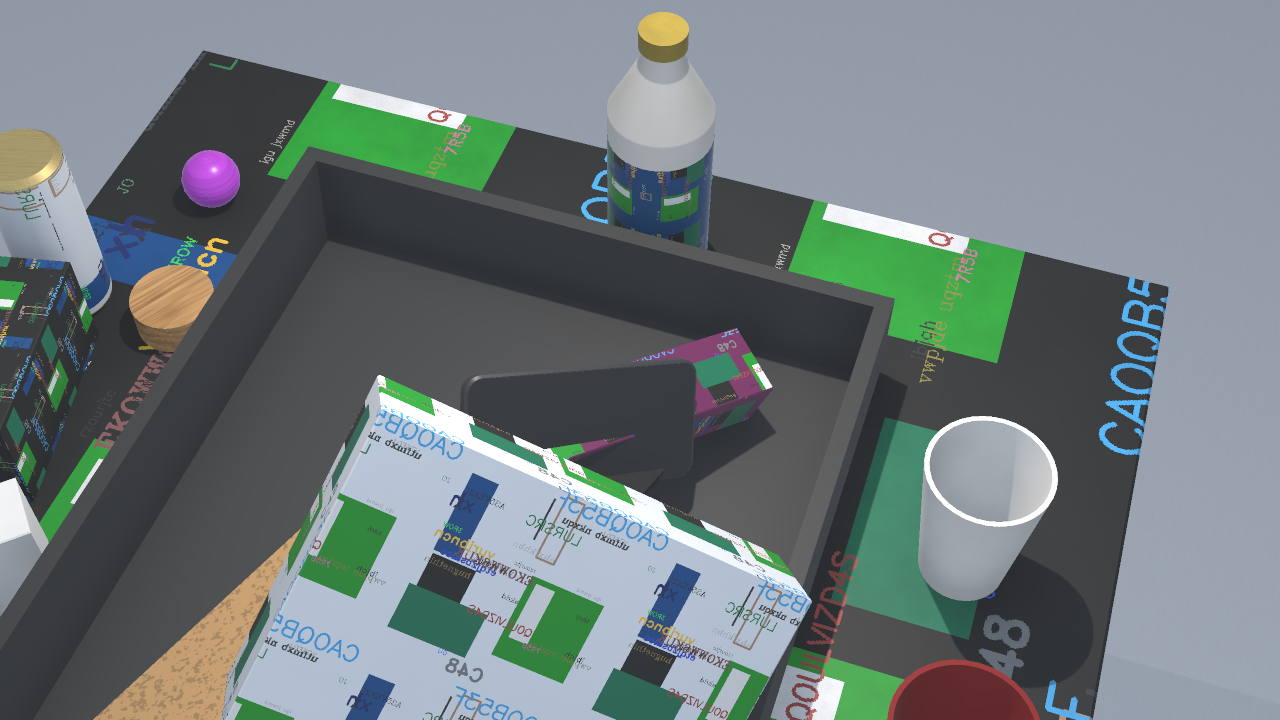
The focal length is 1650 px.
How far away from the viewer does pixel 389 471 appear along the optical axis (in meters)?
0.732

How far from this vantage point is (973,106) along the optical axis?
2.124 m

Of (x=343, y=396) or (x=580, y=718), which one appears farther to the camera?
(x=343, y=396)

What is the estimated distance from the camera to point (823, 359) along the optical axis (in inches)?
42.16

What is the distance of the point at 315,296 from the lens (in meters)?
1.110

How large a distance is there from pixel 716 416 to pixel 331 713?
342 mm

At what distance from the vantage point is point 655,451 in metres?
0.972

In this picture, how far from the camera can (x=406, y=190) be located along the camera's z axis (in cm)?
108.0

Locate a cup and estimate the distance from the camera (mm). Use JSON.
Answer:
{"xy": [986, 488], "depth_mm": 971}

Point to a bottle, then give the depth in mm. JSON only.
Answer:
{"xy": [661, 139], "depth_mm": 995}

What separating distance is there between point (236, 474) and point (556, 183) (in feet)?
1.040

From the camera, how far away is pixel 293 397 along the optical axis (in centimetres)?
105.8

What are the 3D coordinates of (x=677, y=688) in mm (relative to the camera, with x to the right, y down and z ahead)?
(18, 156, 783)

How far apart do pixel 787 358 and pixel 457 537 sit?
390 mm

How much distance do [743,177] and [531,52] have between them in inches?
13.93

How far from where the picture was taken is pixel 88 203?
6.580ft

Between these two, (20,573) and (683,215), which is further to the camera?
(683,215)

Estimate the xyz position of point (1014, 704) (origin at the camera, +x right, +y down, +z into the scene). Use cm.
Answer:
(19.5, 17.9, 85.6)

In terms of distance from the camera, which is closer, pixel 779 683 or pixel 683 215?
pixel 779 683
